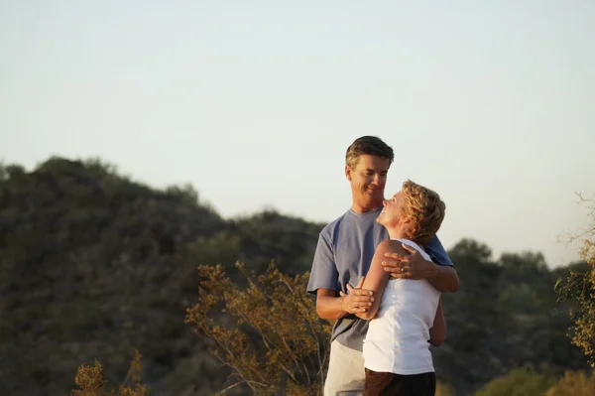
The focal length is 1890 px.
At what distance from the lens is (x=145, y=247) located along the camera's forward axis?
165 feet

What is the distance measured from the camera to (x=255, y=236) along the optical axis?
53.4 meters

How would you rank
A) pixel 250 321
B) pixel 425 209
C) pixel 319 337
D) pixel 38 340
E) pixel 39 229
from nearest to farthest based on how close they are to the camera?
pixel 425 209, pixel 250 321, pixel 319 337, pixel 38 340, pixel 39 229

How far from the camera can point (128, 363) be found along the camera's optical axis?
39062 mm

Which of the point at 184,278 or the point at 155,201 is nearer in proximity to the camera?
the point at 184,278

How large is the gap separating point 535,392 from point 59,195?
3099cm

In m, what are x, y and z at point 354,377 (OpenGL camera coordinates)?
(0.26, -0.83, -8.77)

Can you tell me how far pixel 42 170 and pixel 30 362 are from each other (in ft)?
60.0

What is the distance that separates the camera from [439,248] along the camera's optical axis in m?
8.70

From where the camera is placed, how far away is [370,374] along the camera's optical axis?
8117 mm

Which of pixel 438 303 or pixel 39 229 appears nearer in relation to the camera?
pixel 438 303

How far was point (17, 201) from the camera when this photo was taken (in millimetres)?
53000

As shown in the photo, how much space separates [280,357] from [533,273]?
132ft

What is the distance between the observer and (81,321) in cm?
4275

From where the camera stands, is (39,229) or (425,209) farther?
(39,229)

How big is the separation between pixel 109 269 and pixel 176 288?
3.73 metres

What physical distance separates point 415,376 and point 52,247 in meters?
42.2

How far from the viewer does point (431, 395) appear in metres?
8.21

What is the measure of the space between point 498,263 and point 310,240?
684cm

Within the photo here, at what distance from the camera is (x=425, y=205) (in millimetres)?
8047

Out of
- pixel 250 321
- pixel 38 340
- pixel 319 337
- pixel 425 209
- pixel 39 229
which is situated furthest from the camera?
pixel 39 229

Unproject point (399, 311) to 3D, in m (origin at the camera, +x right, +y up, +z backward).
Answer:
(0.43, -0.48, -8.05)

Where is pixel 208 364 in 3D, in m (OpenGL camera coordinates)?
(-1.81, -3.39, -38.53)
